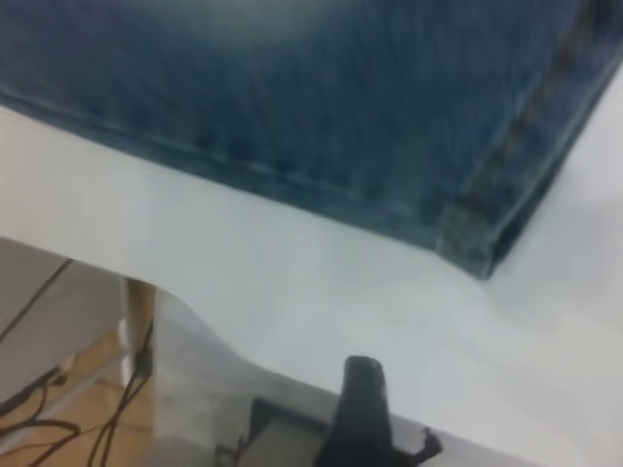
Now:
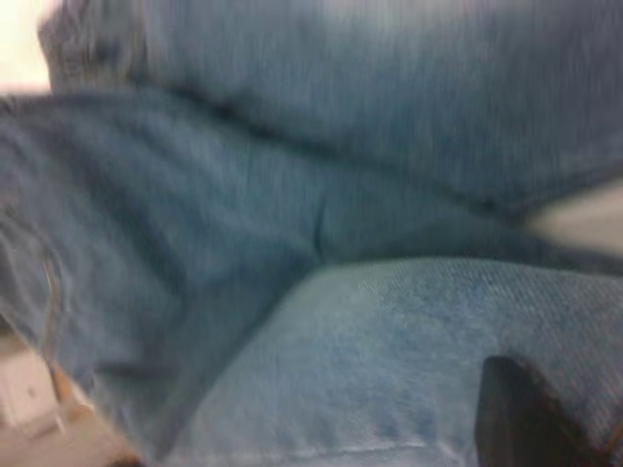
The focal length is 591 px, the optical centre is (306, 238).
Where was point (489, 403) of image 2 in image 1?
on the gripper
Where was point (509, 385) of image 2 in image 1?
on the gripper
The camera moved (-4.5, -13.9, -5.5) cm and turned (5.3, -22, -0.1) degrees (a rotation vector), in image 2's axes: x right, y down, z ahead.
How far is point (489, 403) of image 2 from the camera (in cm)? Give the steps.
Match in image 1: it moves with the camera, so can't triangulate
Depth ≈ 10.5 cm
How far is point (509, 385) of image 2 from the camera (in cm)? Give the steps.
Match in image 1: it moves with the camera, so can't triangulate
Depth ≈ 10.8 cm
